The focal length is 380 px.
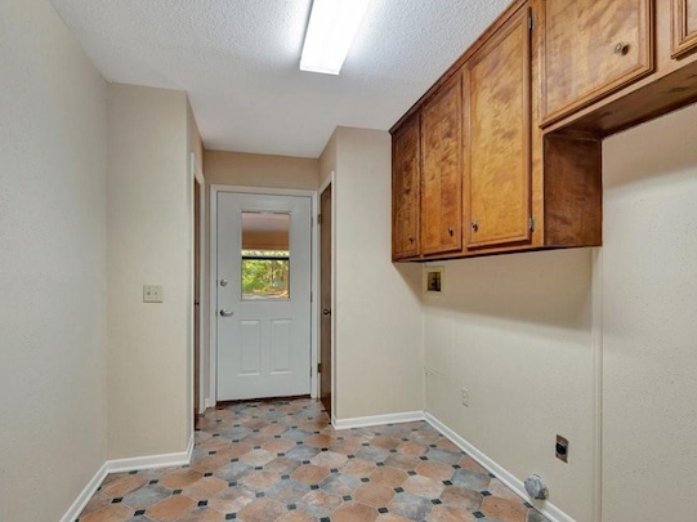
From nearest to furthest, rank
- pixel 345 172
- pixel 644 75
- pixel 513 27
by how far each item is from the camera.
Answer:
pixel 644 75, pixel 513 27, pixel 345 172

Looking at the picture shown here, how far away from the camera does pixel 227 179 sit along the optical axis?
139 inches

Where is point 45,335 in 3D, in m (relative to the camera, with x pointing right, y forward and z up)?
(-1.32, 1.60, -0.33)

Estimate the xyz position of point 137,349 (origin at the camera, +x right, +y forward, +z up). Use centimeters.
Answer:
(-132, 229, -55)

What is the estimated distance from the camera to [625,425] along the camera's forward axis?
1.50m

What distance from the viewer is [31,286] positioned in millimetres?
1500

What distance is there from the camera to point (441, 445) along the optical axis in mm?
2654

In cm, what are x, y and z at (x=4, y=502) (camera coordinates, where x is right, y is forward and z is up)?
(-124, 130, -87)

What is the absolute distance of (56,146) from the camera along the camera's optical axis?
1.70 metres

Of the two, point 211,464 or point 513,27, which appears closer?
point 513,27

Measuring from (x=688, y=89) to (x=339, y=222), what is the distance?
212 centimetres

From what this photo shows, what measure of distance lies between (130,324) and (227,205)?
1566 mm

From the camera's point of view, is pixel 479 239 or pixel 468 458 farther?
pixel 468 458

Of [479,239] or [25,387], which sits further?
[479,239]

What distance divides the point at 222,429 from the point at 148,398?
781 mm

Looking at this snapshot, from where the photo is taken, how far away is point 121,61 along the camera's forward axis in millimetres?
2077

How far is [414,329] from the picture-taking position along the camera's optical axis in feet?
10.3

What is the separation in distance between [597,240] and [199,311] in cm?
290

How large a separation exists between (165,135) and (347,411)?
7.76 ft

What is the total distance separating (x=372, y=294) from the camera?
3048 millimetres

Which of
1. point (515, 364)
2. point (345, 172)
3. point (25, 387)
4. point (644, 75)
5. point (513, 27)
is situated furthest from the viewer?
point (345, 172)

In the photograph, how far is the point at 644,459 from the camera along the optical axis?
143 cm

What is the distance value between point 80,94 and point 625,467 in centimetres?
304
